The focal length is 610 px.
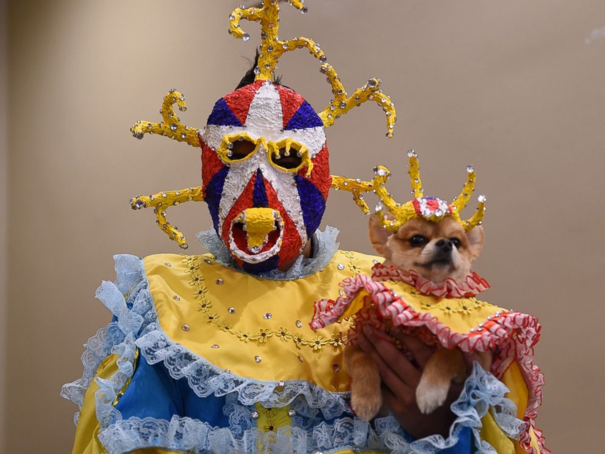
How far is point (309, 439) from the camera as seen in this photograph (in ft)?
3.45

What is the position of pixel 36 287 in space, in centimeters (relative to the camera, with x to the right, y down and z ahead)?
(-93, 21, 215)

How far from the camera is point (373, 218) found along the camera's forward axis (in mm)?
1117

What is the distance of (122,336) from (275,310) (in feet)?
0.96

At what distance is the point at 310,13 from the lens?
183 centimetres

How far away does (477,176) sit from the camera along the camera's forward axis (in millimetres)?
1614

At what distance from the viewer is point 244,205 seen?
1156mm

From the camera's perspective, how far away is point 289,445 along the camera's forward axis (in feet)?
3.32

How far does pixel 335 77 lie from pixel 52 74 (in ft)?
4.26

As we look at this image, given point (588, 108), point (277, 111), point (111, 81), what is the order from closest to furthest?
point (277, 111), point (588, 108), point (111, 81)

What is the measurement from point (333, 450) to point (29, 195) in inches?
64.3

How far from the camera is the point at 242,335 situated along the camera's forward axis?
1120mm

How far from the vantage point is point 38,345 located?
213 cm

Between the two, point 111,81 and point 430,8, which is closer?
point 430,8

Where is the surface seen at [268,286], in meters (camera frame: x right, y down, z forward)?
(-0.07, 0.12, 1.21)

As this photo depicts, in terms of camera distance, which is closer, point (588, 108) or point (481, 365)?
point (481, 365)

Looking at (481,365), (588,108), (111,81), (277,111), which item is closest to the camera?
(481,365)

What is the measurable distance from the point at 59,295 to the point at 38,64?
83 cm

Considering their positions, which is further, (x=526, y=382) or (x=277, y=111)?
(x=277, y=111)

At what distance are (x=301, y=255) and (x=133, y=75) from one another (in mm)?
1098

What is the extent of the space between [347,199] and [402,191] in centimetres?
18

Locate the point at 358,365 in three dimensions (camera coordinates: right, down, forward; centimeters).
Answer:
(9, 23, 103)

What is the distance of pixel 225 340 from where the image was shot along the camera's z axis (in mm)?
1105
